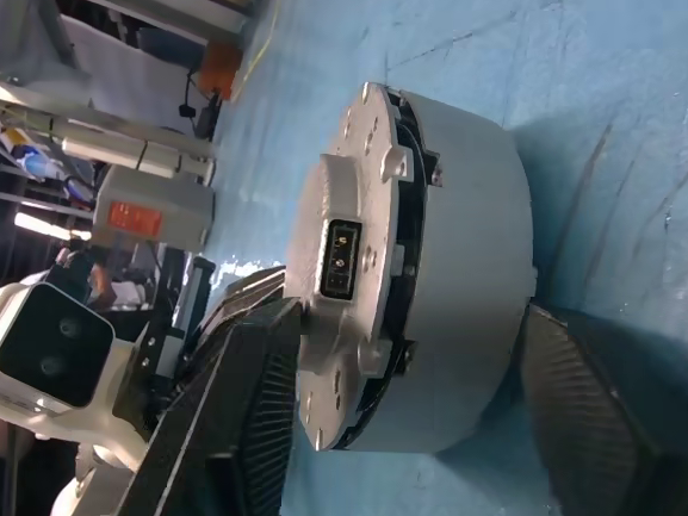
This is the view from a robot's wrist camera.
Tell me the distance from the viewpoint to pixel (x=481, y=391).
100 millimetres

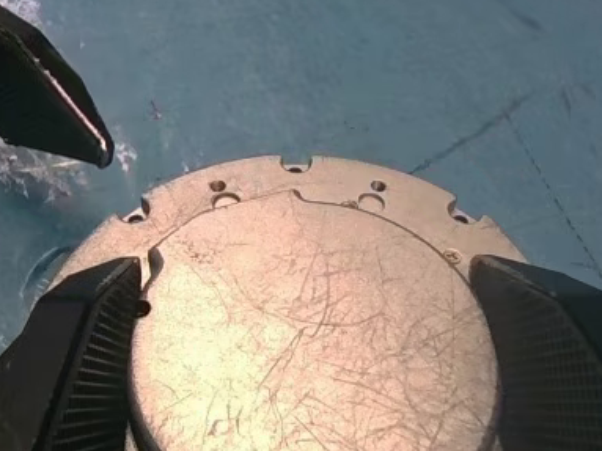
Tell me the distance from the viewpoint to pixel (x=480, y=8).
242 millimetres

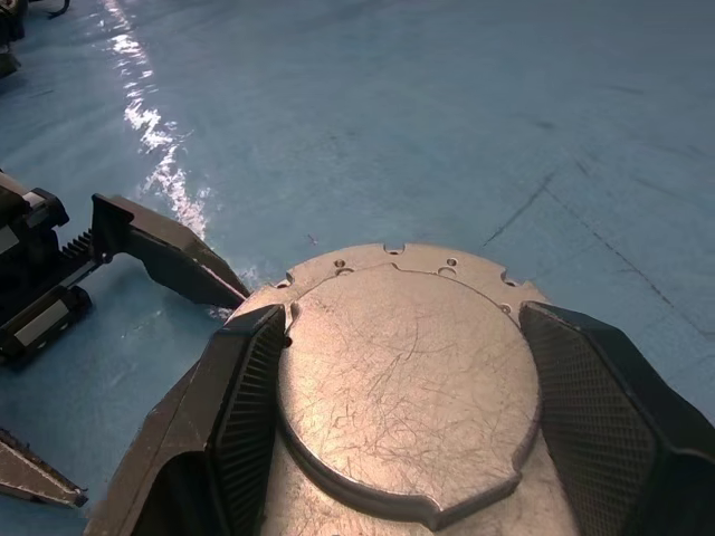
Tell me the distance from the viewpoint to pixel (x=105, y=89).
345 millimetres

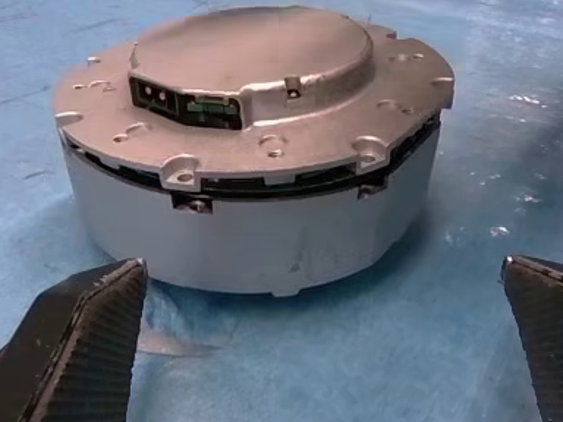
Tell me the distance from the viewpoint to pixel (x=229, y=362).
113 millimetres

